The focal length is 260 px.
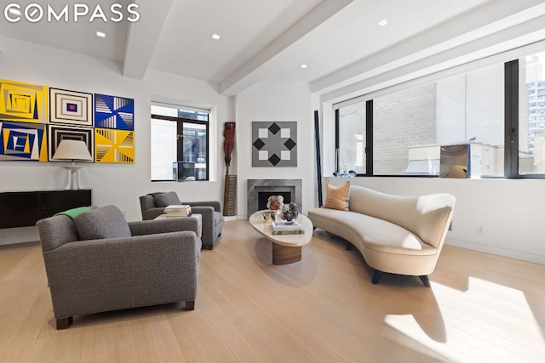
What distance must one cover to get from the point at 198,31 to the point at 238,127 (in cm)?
224

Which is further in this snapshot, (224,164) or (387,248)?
(224,164)

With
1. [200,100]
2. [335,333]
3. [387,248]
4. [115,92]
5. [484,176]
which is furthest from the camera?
[200,100]

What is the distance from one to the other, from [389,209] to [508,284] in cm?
132

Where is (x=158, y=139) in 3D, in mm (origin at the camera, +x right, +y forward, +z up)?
(-2376, 5391, 872)

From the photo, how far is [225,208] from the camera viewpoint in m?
5.63

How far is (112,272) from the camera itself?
1742mm

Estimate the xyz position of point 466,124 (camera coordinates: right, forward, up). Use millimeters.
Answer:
(2894, 3854, 852)

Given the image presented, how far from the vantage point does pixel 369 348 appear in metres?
1.52

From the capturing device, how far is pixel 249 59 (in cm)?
452

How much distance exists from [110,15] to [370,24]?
3.32 meters

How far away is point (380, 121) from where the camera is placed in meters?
5.13

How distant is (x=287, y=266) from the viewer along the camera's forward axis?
2846mm

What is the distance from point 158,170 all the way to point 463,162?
5.33m

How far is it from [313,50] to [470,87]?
238 cm

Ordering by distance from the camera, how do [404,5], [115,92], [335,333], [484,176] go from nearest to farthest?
[335,333] → [404,5] → [484,176] → [115,92]

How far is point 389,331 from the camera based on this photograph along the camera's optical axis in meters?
1.67

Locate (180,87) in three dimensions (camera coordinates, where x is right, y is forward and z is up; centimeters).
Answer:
(-187, 527, 191)

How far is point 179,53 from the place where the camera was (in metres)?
4.32

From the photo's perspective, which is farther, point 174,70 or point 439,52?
point 174,70

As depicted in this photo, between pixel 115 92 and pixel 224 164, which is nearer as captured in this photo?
pixel 115 92

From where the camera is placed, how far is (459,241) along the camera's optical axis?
3619mm

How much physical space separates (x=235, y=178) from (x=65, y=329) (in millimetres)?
4151
